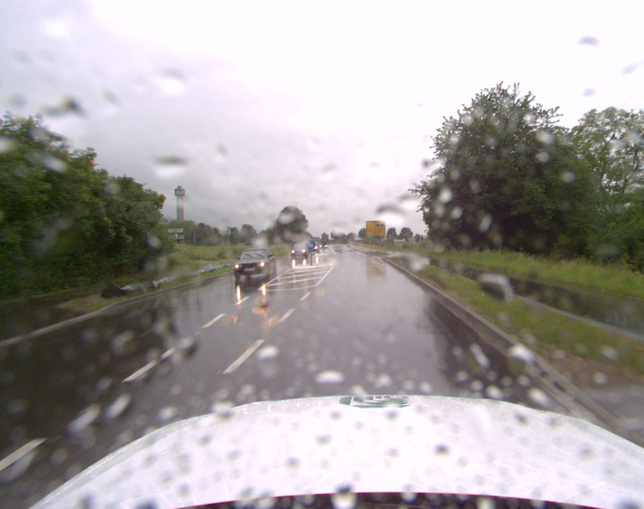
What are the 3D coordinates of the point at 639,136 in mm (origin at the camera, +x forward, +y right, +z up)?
(33941, 28005, 10223)

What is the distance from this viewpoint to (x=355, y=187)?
256 ft

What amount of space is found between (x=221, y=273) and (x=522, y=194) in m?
21.1

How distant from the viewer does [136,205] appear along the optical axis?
18.6 m

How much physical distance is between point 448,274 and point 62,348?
1291 cm

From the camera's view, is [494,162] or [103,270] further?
[494,162]

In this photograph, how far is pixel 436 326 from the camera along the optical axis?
7.15 m

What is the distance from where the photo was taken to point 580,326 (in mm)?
5811

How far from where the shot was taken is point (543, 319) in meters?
6.76

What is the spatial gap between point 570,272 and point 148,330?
18.2 m

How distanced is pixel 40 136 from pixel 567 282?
1787 centimetres

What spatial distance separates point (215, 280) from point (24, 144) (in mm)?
10157

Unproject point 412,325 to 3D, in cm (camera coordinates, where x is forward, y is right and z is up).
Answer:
(730, 161, -120)

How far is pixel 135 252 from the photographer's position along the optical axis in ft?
65.6

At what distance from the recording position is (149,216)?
1939 cm

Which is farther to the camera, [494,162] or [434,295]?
[494,162]

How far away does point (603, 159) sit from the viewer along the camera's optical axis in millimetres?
38967

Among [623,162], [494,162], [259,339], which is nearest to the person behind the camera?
[259,339]

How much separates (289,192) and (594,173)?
1152 inches

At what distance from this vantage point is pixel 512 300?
8707 mm

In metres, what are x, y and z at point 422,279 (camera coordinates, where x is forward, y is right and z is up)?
(14.02, 3.44, -0.82)

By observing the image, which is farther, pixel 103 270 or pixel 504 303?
pixel 103 270

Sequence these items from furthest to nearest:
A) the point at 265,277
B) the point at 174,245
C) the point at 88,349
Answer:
the point at 265,277 → the point at 174,245 → the point at 88,349
